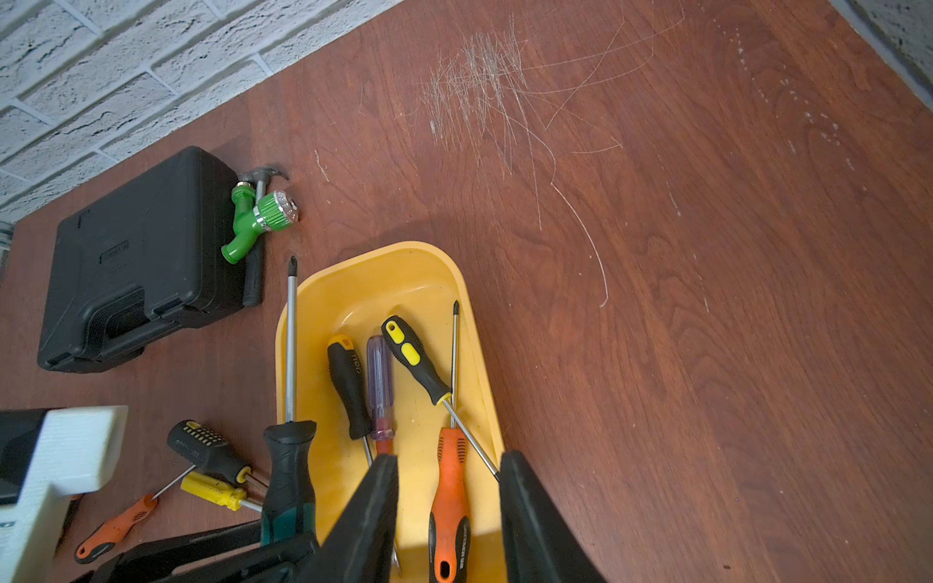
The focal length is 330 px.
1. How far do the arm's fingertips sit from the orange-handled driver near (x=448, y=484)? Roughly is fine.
I'd put it at 0.17 metres.
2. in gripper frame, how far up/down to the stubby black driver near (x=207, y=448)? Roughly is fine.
Move the gripper 0.18 metres down.
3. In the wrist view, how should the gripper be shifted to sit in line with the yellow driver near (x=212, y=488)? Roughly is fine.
0.23 metres left and 0.21 metres down.
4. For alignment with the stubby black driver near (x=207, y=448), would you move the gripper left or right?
It's left for the stubby black driver near (x=207, y=448).
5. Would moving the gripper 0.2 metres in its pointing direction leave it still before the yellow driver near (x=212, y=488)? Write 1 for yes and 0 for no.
0
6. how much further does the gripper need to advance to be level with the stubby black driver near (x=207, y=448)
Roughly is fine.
I'd say 0.15 metres.
